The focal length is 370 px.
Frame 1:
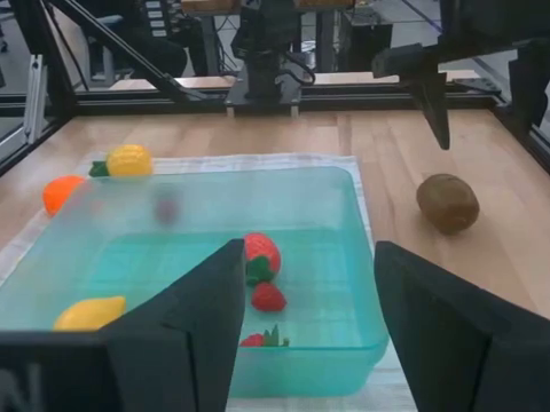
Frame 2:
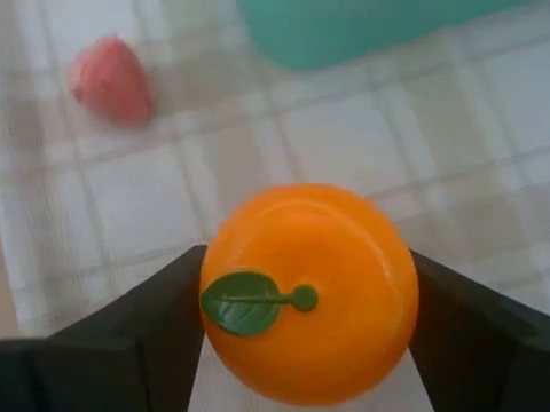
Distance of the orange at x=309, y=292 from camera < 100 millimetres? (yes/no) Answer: yes
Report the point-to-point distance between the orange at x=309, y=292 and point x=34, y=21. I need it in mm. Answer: 149 millimetres
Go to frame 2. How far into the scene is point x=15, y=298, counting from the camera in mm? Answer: 126 millimetres
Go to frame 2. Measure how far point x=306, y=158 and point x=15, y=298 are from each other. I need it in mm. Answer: 111 millimetres
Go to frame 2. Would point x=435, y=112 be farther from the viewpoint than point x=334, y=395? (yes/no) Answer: yes
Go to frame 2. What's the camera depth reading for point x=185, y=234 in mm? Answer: 129 millimetres
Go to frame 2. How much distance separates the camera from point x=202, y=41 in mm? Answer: 138 millimetres
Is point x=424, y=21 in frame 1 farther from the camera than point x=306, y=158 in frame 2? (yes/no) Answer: yes
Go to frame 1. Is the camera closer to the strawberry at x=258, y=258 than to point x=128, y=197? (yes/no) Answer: yes
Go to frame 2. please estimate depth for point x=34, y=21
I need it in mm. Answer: 141 millimetres
